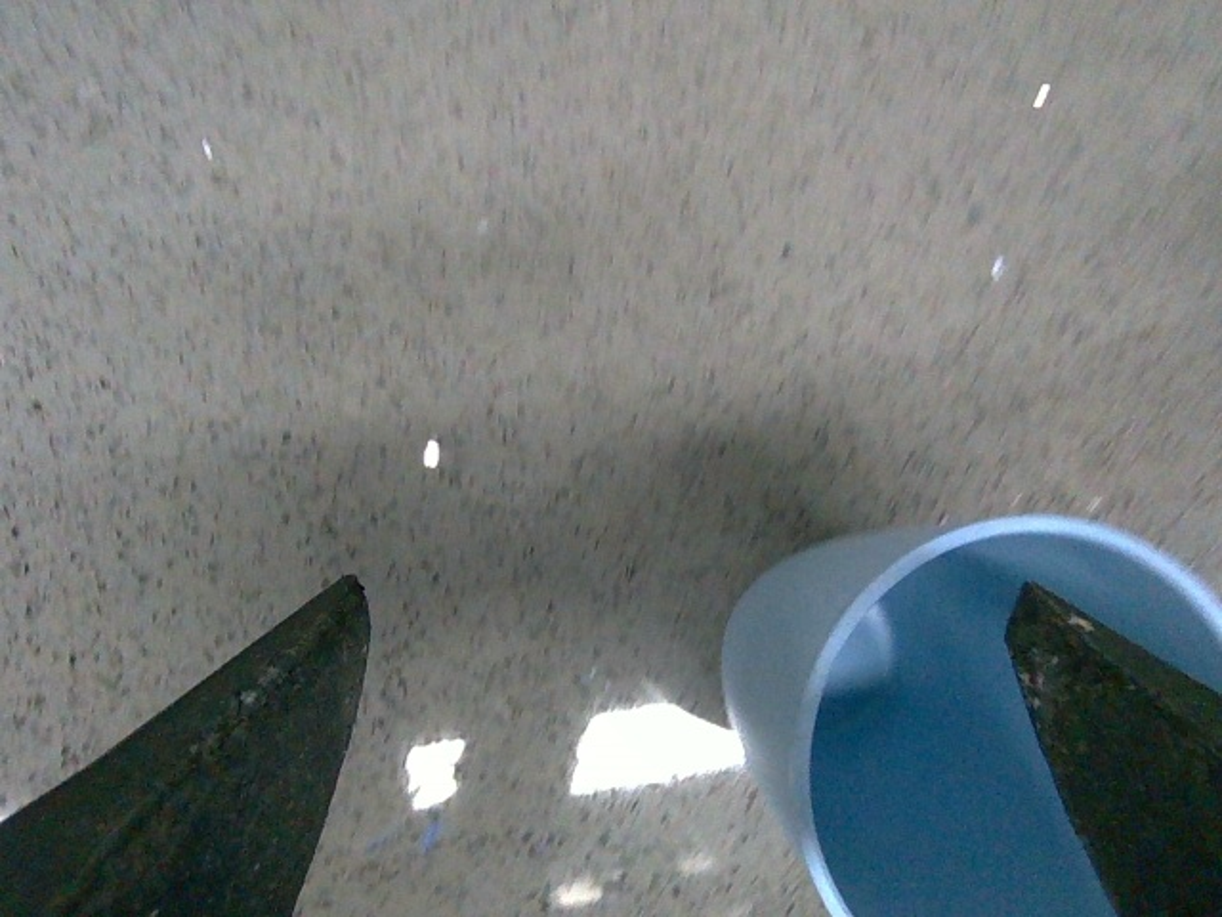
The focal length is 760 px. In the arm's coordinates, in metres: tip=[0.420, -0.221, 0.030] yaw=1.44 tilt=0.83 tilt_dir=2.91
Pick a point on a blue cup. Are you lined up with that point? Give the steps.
Blue cup: pixel (875, 707)
Where the gripper would land if lowered straight down: (586, 669)
Offset right in the picture ≈ 0.080 m
Offset up in the picture ≈ -0.009 m
Picture right, in the arm's axes = (cos(yaw), sin(yaw)) = (cos(1.44), sin(1.44)) = (0.130, 0.991)
Picture up, in the arm's axes = (-sin(yaw), cos(yaw)) = (-0.991, 0.130)
Move = offset right × picture right + offset up × picture up = 0.080 × (0.130, 0.991) + (-0.009) × (-0.991, 0.130) = (0.019, 0.078) m
Goal = tip + move = (0.420, -0.221) + (0.019, 0.078) = (0.439, -0.143) m
Distance to move = √(0.019² + 0.078²) = 0.080 m
Lined up (within 0.02 m)? 0.080 ≥ 0.02, so no
